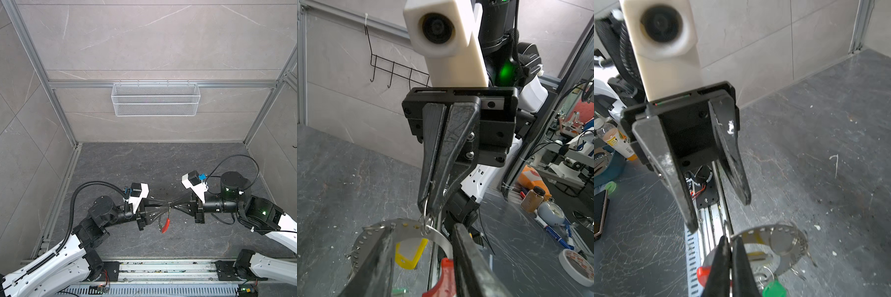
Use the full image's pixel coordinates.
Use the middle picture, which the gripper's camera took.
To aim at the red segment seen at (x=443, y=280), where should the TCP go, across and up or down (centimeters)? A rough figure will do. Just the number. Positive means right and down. 1, 4
